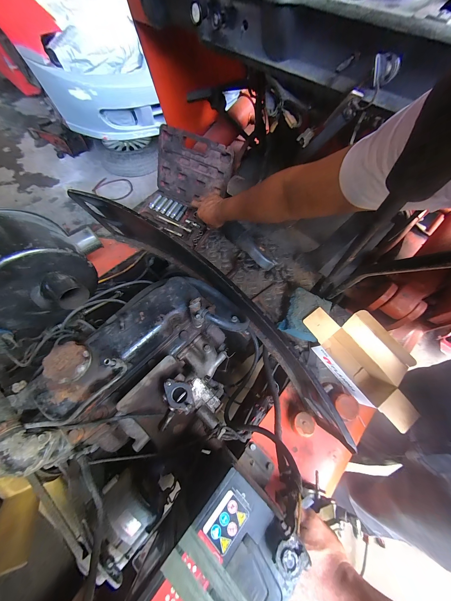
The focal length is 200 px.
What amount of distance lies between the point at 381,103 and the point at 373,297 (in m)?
0.443

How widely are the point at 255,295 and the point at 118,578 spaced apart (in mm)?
610

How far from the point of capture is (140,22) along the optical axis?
1.557 ft

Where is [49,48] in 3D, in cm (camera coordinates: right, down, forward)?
(-97.5, -139.5, 113.2)

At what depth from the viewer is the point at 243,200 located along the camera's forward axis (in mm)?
474

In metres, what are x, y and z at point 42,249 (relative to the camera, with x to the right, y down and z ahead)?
(-0.362, -0.101, 0.405)

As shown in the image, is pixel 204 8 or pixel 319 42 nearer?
pixel 319 42

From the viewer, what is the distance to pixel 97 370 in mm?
395

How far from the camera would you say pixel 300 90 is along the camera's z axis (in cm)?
35.0

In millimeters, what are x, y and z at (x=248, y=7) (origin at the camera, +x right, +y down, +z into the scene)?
(36, -454, 317)

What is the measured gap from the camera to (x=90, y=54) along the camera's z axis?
1.181 m

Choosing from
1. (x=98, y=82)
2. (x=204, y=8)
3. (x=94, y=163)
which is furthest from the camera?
(x=94, y=163)

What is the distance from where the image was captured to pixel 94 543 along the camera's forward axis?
324 mm

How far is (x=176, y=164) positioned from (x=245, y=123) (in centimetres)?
31.9

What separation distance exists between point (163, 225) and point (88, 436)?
2.063 ft

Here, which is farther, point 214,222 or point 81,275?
point 214,222

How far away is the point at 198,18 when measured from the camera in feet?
1.205

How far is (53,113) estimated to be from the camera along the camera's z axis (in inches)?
65.00

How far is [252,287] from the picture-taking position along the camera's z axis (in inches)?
25.22

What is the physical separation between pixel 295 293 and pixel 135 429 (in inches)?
19.46

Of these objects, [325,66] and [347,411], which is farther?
[347,411]

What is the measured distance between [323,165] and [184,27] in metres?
0.471

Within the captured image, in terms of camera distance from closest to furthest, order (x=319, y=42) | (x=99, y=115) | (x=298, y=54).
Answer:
(x=319, y=42) < (x=298, y=54) < (x=99, y=115)
